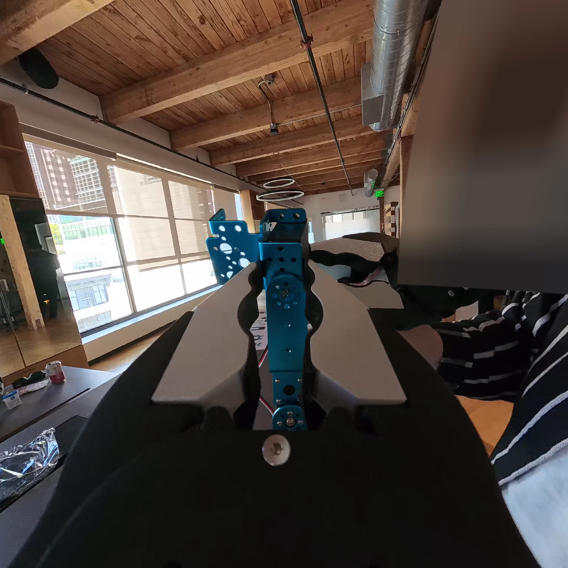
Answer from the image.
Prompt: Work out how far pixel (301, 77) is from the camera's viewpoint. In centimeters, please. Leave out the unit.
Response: 317.0

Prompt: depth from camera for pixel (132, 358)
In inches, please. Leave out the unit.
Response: 124.1

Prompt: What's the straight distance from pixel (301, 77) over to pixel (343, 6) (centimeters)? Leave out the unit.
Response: 104.9

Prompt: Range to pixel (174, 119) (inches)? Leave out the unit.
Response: 154.5

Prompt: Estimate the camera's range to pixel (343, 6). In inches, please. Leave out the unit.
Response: 86.3

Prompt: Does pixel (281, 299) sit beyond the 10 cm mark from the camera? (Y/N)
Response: Y

